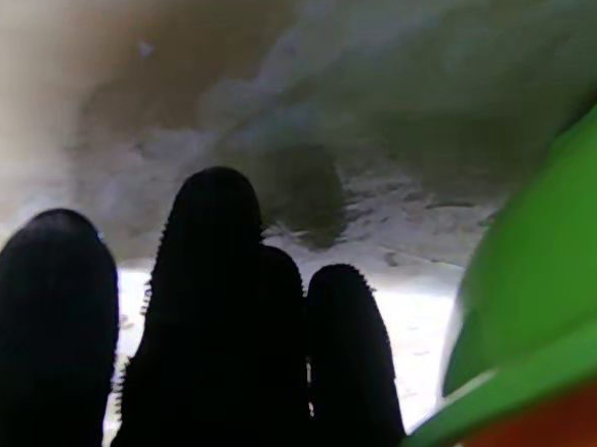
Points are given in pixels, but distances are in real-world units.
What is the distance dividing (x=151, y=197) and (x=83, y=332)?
0.035 metres

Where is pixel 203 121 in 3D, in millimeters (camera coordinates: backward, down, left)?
(-99, -18, 17)

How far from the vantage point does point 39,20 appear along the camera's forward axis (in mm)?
77

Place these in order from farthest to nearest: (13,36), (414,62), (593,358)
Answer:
(414,62) > (13,36) > (593,358)

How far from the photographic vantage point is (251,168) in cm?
11.3

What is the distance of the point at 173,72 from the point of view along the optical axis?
8.9 cm

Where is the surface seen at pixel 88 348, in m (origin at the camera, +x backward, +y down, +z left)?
(-0.089, 0.020, 0.034)

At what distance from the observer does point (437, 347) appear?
23.5 cm

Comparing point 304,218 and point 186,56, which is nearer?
point 186,56

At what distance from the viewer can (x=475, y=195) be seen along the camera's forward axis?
0.138 meters

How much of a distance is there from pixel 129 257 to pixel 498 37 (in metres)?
0.089

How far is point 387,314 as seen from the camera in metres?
0.193

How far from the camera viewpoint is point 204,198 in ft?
0.324

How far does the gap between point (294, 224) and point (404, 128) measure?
0.116 ft

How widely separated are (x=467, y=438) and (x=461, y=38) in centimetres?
6.3

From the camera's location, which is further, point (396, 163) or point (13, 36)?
point (396, 163)

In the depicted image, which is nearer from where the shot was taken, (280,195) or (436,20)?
(436,20)

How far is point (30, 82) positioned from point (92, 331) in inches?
1.58

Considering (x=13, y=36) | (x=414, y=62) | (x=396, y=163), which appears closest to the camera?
(x=13, y=36)

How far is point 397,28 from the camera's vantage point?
0.091 meters

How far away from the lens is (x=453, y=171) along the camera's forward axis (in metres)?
0.128

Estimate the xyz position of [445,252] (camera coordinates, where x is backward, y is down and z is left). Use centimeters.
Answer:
(-16.2, 0.8, -4.2)
